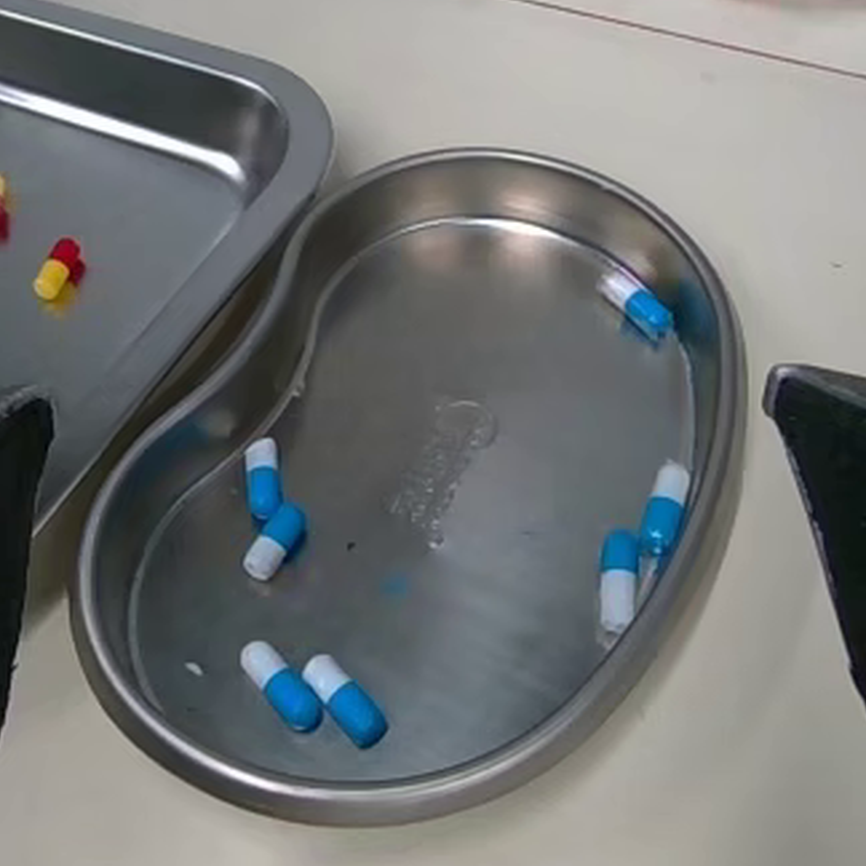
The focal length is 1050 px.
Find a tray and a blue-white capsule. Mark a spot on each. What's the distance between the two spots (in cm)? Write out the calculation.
Tray: at (466, 415), depth: about 24.8 cm
Blue-white capsule: at (265, 501), depth: about 23.1 cm
Offset in the image plane: about 5.0 cm
Depth offset = 24.8 - 23.1 = 1.7 cm
Total distance = sqrt(offset in the image plane^2 + depth offset^2) = sqrt(5.0^2 + 1.7^2) = 5.3 cm
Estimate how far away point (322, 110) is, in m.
0.30
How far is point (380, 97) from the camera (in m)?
0.33
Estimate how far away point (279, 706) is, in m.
0.20
